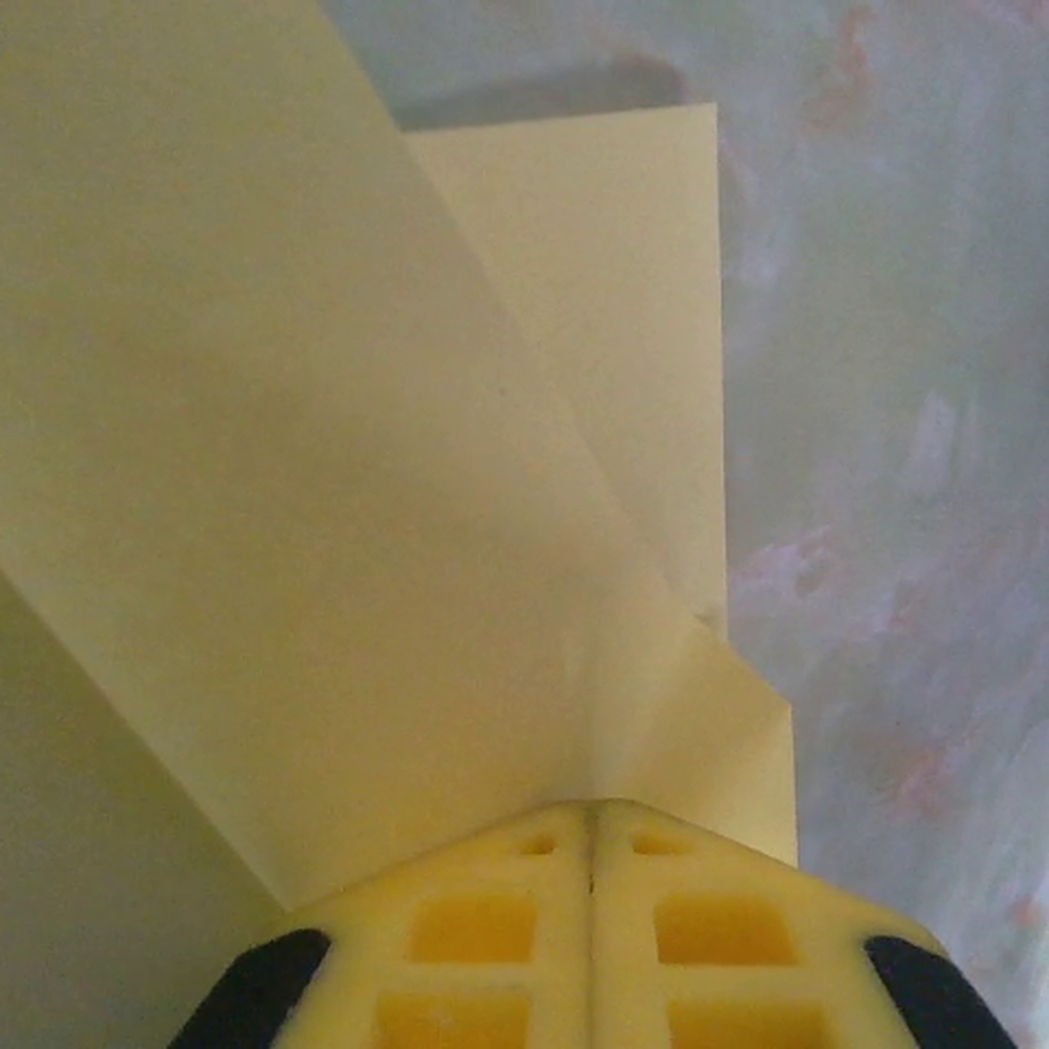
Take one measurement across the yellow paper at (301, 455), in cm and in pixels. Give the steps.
Real size: about 3.9 cm
Opposite edges: (48, 626), (507, 318)
Apparent size = sqrt((507 - 48)^2 + (626 - 318)^2) = 553 px
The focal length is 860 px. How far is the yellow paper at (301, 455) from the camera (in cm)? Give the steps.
Depth = focal length * real size / apparent size = 860 * 3.9 / 553 = 6.1 cm
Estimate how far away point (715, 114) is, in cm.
8.1
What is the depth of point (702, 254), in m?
0.085
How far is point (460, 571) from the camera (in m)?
0.073
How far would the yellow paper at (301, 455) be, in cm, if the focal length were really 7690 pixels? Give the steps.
Depth = focal length * real size / apparent size = 7690 * 3.9 / 553 = 54.2 cm
